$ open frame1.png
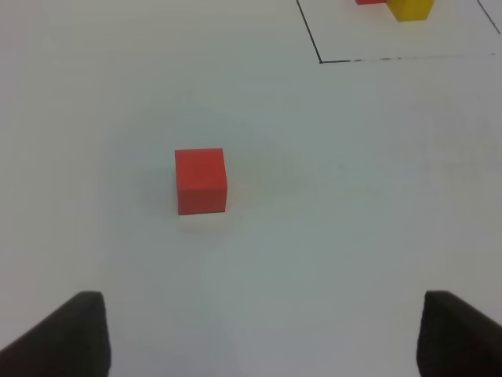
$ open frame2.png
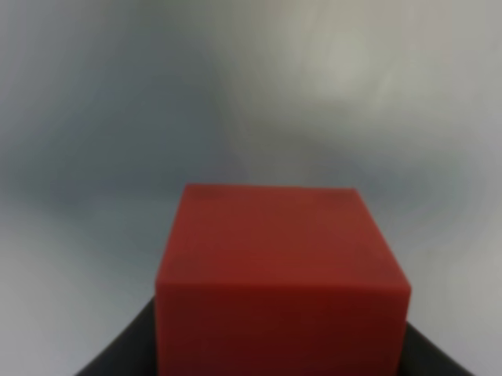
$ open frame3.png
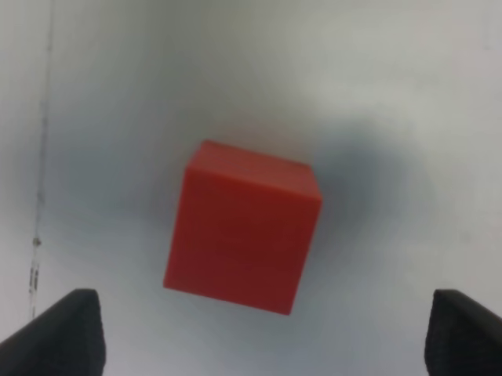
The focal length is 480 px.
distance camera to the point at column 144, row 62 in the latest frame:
16 centimeters
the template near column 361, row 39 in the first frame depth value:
53 centimeters
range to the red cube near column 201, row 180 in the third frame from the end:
35 centimeters
